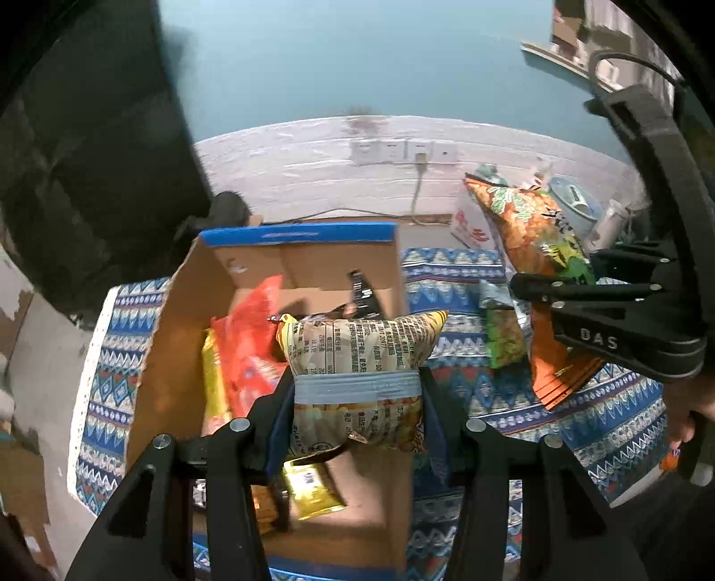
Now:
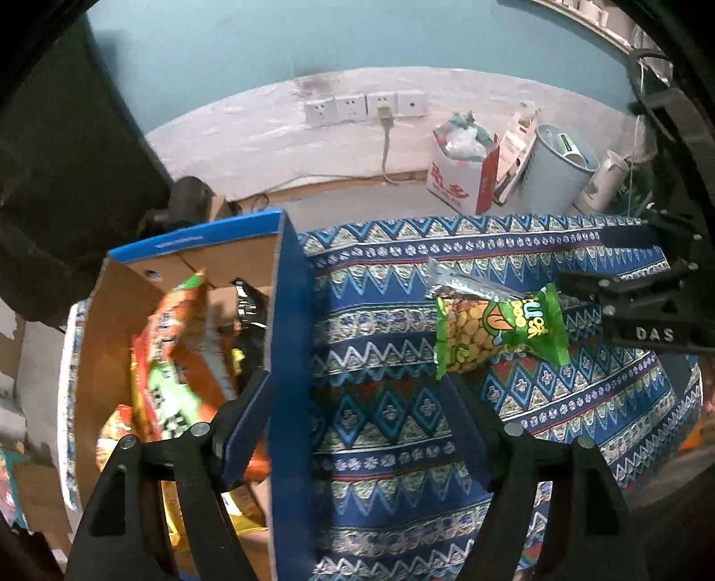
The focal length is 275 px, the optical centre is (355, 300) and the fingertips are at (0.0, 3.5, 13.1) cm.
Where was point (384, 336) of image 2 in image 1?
[452, 334]
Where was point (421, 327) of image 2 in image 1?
[476, 330]
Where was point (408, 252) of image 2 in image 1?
[464, 274]
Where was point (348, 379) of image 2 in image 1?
[427, 365]
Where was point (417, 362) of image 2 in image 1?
[476, 355]
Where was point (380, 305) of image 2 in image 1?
[447, 311]
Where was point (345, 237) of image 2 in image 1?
[415, 257]
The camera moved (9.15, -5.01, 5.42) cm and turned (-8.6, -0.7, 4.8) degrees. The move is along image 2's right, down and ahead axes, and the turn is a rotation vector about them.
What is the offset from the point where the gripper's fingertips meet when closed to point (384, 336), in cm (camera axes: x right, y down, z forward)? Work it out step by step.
Match in image 1: (452, 334)
Lens distortion: too large to triangulate
Depth ≈ 25.3 cm
Right of the camera = (x - centre x) × depth / focal length = (384 - 355) × 25.3 / 275 = 2.7 cm
Down from the camera = (y - centre y) × depth / focal length = (336 - 300) × 25.3 / 275 = 3.3 cm
Offset = (right, down, depth) - fingertips = (2.7, 3.3, 25.3) - (0.0, 3.5, 13.1) = (2.7, -0.2, 12.2) cm
Between the fingers? no
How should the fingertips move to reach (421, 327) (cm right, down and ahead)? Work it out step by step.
Match in image 1: (476, 330)
Lens distortion: too large to triangulate
Depth ≈ 26.3 cm
Right of the camera = (x - centre x) × depth / focal length = (421 - 355) × 26.3 / 275 = 6.3 cm
Down from the camera = (y - centre y) × depth / focal length = (327 - 300) × 26.3 / 275 = 2.6 cm
Offset = (right, down, depth) - fingertips = (6.3, 2.6, 26.3) - (0.0, 3.5, 13.1) = (6.3, -0.9, 13.2) cm
Between the fingers? no
